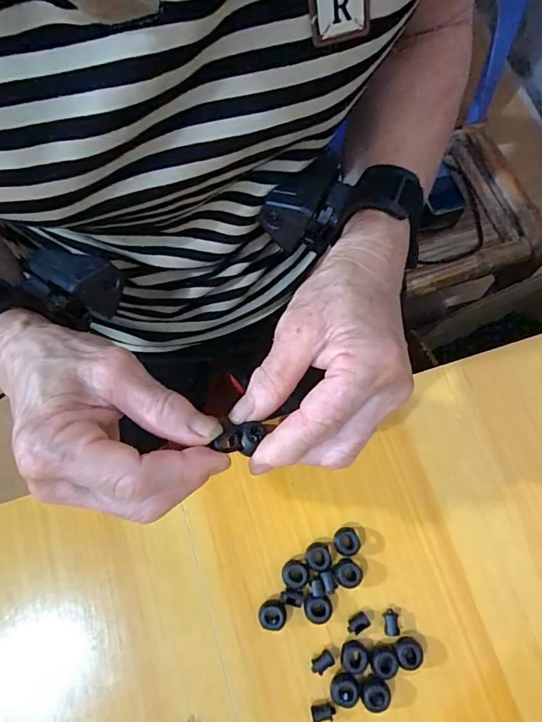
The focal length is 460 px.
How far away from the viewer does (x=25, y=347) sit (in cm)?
22.5

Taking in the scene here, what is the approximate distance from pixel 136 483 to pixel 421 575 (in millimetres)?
212

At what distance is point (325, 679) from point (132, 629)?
0.126m

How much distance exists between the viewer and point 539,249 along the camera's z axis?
0.654m

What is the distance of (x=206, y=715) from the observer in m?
0.282

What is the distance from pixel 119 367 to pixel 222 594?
0.178 m

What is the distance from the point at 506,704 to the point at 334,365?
0.249 meters

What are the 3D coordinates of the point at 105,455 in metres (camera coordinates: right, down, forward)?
(-0.069, 0.040, 0.192)

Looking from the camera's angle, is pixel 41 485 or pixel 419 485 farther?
pixel 419 485

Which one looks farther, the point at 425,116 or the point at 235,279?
the point at 235,279

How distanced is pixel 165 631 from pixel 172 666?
2.1cm

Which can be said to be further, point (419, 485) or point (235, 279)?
point (235, 279)

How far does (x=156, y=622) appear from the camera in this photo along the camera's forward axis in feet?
0.982

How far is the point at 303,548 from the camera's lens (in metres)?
0.307

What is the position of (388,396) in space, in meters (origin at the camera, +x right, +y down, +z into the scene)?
(0.055, 0.017, 0.216)

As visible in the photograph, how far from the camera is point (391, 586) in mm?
301

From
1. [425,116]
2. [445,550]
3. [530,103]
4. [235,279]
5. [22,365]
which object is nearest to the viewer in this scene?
[22,365]

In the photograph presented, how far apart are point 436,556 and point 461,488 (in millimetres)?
49

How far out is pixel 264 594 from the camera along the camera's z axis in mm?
299

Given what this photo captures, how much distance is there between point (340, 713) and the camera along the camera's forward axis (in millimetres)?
280

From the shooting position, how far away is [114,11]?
0.530 ft

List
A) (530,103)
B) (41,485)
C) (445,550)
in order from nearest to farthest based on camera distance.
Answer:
(41,485) → (445,550) → (530,103)

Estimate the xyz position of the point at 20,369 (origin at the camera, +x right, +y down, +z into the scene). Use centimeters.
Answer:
(-12.0, 0.4, 21.9)
